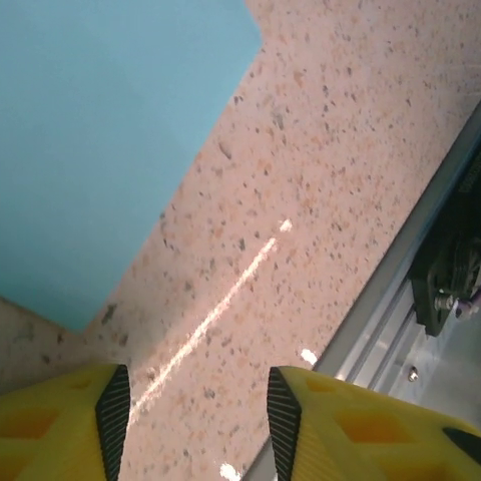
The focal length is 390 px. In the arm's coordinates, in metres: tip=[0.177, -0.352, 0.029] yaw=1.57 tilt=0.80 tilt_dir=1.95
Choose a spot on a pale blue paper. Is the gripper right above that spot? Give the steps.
Pale blue paper: pixel (40, 125)
Spot straight below the gripper: (152, 356)
Error right in the picture: about -0.027 m
Error up in the picture: about 0.059 m
Picture right, in the arm's axes = (cos(yaw), sin(yaw)) = (cos(1.57), sin(1.57)) = (0.001, 1.000)
Picture up, in the arm's axes = (-sin(yaw), cos(yaw)) = (-1.000, 0.001)
Move = error right * picture right + error up * picture up = -0.027 * (0.001, 1.000) + 0.059 * (-1.000, 0.001) = (-0.059, -0.027) m
Target = tip + move = (0.177, -0.352) + (-0.059, -0.027) = (0.118, -0.379) m
Distance to move = sqrt((-0.059)^2 + (-0.027)^2) = 0.065 m
Lined up (within 0.02 m)? 0.065 >= 0.02, so no
